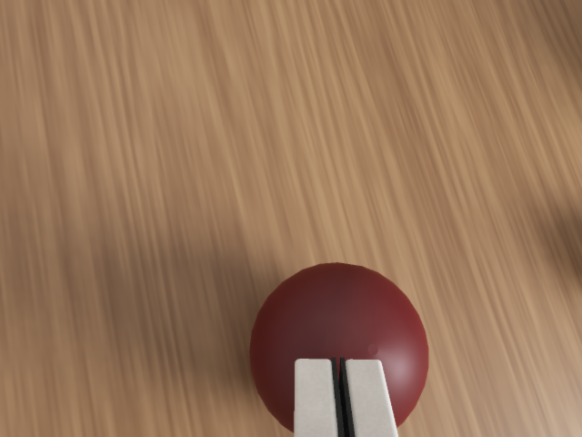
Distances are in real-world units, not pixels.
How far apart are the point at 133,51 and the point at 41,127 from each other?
0.05 metres

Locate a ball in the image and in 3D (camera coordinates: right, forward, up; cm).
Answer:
(338, 329), at (1.3, 12.7, -3.0)

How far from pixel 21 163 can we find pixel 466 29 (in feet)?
0.71

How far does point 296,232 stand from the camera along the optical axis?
0.625ft

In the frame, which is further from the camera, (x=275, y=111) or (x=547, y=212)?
(x=547, y=212)

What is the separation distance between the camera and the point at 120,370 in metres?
0.16

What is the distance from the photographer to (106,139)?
18.2cm

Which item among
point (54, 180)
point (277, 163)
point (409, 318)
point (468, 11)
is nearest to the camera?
point (409, 318)

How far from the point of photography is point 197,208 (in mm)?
183

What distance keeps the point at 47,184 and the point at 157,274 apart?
0.05 m

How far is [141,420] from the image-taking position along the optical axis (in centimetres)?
15.9

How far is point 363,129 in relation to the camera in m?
0.21

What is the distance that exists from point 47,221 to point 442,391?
0.535 ft

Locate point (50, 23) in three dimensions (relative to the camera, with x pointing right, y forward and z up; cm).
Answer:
(-9.7, 18.9, 7.8)

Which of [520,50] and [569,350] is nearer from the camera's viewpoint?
[569,350]

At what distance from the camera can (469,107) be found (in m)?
0.23

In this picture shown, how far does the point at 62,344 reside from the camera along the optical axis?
0.16 m

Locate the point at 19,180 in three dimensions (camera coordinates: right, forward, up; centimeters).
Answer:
(-9.8, 17.0, 1.4)
